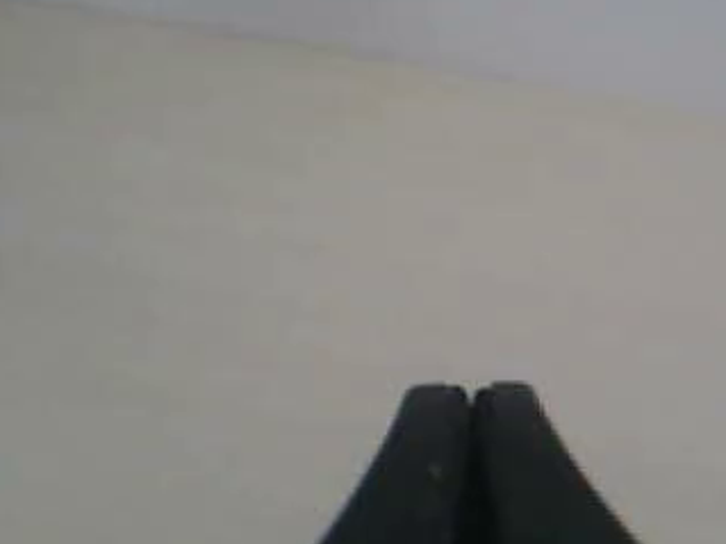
Looking at this photo, what's the depth of the point at (153,517)? Report lengths in metres. Tell me briefly.
Answer: It's 0.396 meters away.
Give me the range from the camera to the point at (670,249). Report lengths in metres. Tell me briefly.
Answer: It's about 0.565 meters away.
the point at (117,269) vs the point at (722,476), which is further away
Tell me briefly.
Answer: That's the point at (117,269).
As seen in the photo, which lies farther from the camera: the point at (233,506) or the point at (538,344)? Tell me briefly.
Answer: Looks like the point at (538,344).
how far between the point at (538,344) and the point at (153,517)
Report lengths in metres. Tell me briefly.
Answer: Just about 0.181 meters.
Need depth of the point at (285,306) from the camera. Report lengths in metres. Tell me briefly.
Answer: 0.498 meters.
